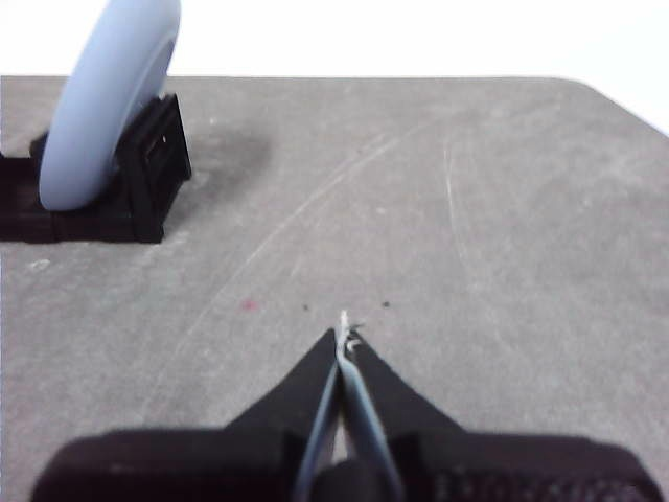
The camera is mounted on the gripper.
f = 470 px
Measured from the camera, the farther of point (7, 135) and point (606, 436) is point (7, 135).
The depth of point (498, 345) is 0.279 metres.
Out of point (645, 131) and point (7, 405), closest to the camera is point (7, 405).
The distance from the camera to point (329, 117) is 0.580 metres.
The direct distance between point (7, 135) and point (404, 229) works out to 0.454 metres.
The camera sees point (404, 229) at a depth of 0.379 metres.
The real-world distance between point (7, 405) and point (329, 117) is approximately 0.446 metres.
